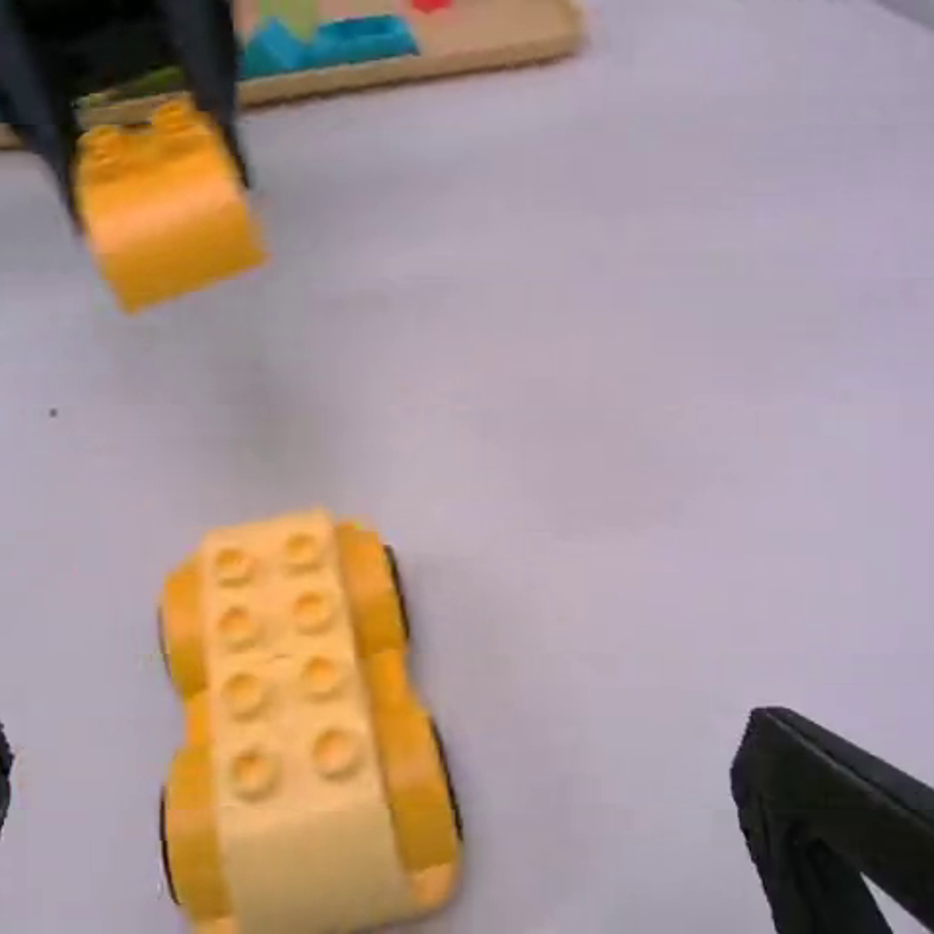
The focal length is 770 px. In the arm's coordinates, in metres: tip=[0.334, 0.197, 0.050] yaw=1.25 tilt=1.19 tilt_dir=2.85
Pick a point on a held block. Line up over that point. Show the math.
Held block: pixel (166, 213)
Going straight down, the gripper lands at: (403, 887)
Error right in the image ≈ -0.040 m
Error up in the image ≈ 0.104 m
Image right, in the arm's axes = (cos(yaw), sin(yaw)) = (cos(1.25), sin(1.25)) = (0.315, 0.949)
Image up, in the arm's axes = (-sin(yaw), cos(yaw)) = (-0.949, 0.315)
Move = error right · image right + error up · image up = -0.040 · (0.315, 0.949) + 0.104 · (-0.949, 0.315) = (-0.111, -0.005) m
Goal = tip + move = (0.334, 0.197) + (-0.111, -0.005) = (0.223, 0.192) m
Length of the move = √((-0.111)² + (-0.005)²) = 0.111 m
Lined up before moving (within 0.02 m)? 0.111 ≥ 0.02, so no
